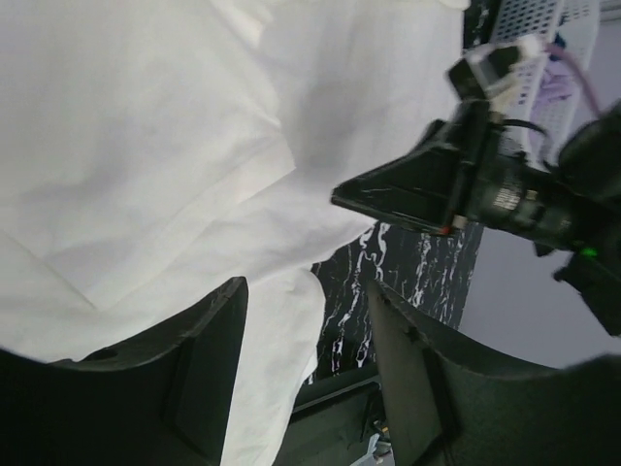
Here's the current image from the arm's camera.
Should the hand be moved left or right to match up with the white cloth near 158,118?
left

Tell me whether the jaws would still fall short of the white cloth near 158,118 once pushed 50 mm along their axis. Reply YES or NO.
YES

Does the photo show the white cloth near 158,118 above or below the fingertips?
above

